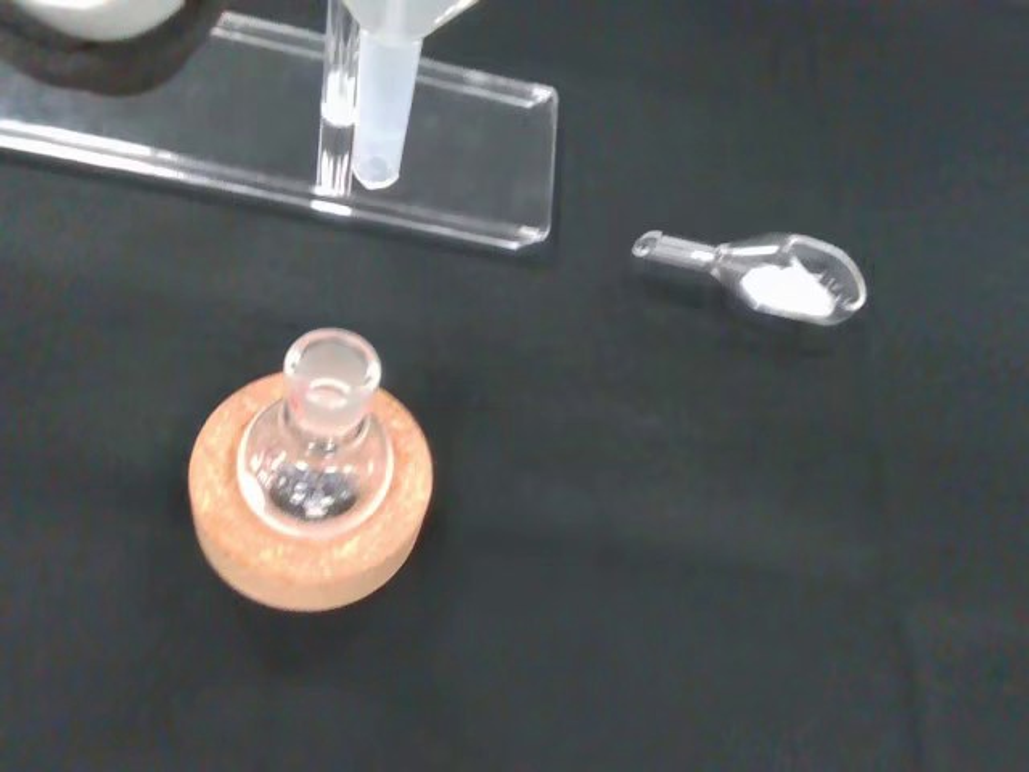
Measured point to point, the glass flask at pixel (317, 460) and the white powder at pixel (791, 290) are twenty-four centimetres apart.
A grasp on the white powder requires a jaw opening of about two centimetres.
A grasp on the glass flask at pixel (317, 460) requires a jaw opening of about four centimetres.
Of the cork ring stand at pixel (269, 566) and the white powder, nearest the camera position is the cork ring stand.
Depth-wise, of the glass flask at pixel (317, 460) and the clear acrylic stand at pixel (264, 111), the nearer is the glass flask.
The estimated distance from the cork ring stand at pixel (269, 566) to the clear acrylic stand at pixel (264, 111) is twenty-two centimetres.
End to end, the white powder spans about four centimetres.
